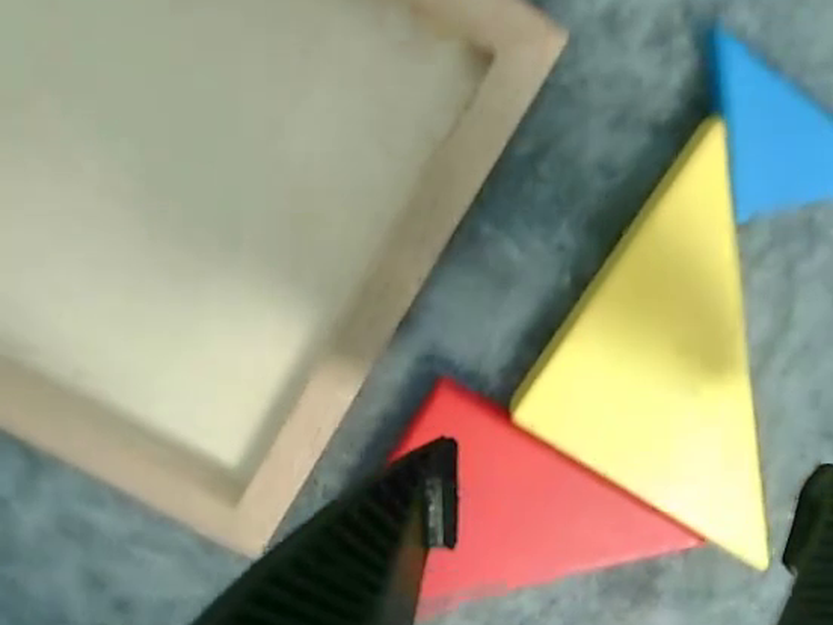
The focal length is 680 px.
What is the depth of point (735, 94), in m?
0.12
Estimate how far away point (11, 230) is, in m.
0.13
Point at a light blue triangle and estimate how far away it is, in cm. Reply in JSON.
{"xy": [796, 156], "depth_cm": 12.6}
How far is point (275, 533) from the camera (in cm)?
15.3
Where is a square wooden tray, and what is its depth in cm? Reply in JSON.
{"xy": [159, 367], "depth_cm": 14.1}
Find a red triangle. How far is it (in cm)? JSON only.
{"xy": [540, 520], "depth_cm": 14.4}
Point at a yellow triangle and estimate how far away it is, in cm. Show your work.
Location: (639, 390)
Opposite edges: (537, 364), (745, 342)
Size in the image = √((745 − 537)² + (364 − 342)²) = 209 px
Real size ≈ 4.1 cm
Depth = focal length × real size / size in the image = 680 × 4.1 / 209 = 13.3 cm
